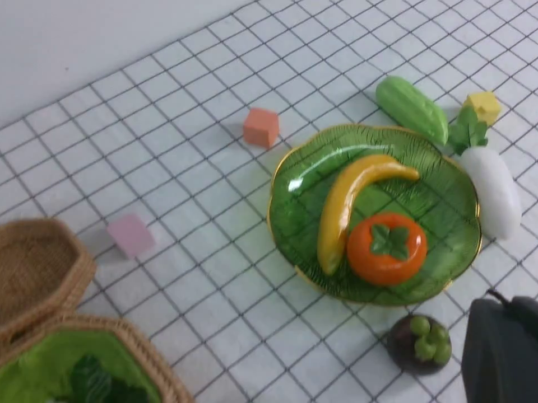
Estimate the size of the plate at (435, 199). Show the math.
Actual size ≈ 24.7 cm
Edge pixels: (268, 208), (478, 221)
Size in pixels = √((478 - 268)² + (221 - 208)²) = 210 px
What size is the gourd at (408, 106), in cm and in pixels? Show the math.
Actual size ≈ 12.0 cm
Edge pixels: (379, 83), (447, 138)
Size in pixels = √((447 - 379)² + (138 - 83)²) = 87 px
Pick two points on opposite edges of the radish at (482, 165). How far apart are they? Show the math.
Actual size ≈ 17.9 cm
Edge pixels: (460, 110), (510, 236)
Size in pixels = √((510 - 460)² + (236 - 110)²) = 136 px
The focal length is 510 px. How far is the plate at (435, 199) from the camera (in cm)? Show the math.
Distance = focal length · actual size / size in pixels = 510 · 24.7 / 210 = 60.0 cm
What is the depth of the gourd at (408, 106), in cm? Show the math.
Distance = focal length · actual size / size in pixels = 510 · 12.0 / 87 = 70.3 cm
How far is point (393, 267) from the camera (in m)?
0.531
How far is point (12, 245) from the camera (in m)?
0.546
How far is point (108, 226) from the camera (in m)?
0.581
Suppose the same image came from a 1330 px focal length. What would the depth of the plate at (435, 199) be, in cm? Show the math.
Distance = focal length · actual size / size in pixels = 1330 · 24.7 / 210 = 156.4 cm
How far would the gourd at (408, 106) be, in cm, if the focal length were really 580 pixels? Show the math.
Distance = focal length · actual size / size in pixels = 580 · 12.0 / 87 = 80.0 cm
